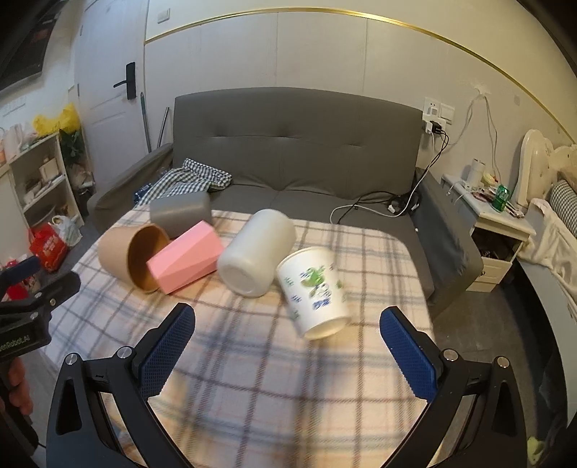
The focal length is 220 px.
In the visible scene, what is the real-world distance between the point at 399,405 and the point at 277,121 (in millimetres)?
953

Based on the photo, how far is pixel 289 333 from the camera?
23.2 cm

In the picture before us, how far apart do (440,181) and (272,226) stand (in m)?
1.08

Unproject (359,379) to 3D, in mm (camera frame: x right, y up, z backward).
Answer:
(72, -141, -187)

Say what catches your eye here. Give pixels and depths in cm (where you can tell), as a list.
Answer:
- white printed cup (314, 292): 20.8 cm
- nightstand (494, 234)

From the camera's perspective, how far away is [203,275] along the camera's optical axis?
0.28m

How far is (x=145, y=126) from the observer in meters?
0.90

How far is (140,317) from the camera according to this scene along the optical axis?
0.22 m

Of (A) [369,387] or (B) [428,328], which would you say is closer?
(A) [369,387]

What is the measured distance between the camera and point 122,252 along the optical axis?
0.690 ft

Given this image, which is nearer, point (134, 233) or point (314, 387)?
point (314, 387)

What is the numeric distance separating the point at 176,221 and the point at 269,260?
177 millimetres

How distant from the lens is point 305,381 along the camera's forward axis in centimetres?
18.7

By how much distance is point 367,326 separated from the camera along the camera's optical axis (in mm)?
238

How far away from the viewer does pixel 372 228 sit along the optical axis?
752 millimetres

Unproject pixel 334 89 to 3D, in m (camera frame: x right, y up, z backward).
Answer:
(0.200, 0.669, -0.793)

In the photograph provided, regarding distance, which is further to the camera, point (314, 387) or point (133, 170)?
point (133, 170)

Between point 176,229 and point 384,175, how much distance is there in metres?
0.82
